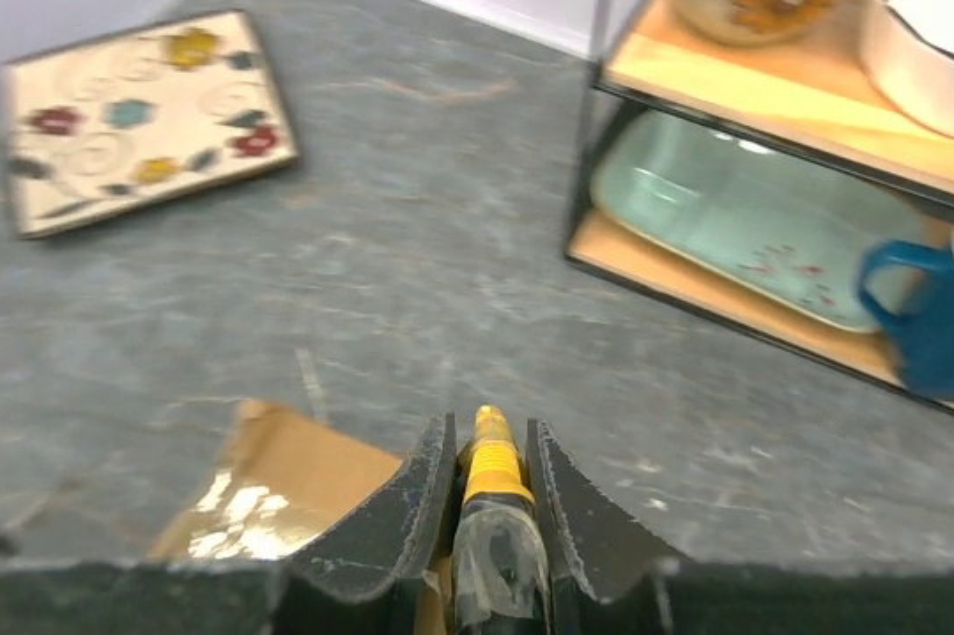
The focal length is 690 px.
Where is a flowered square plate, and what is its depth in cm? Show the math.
Location: (138, 117)
Opposite edges: (6, 155), (271, 79)
Size in pixels = sqrt((271 - 6)^2 + (155 - 79)^2) = 276 px
True size: about 21.3 cm
Distance from the camera = focal length * true size / size in pixels = 690 * 21.3 / 276 = 53.2 cm
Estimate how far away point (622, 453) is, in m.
0.434
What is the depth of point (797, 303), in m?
0.452
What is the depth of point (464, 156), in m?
0.564
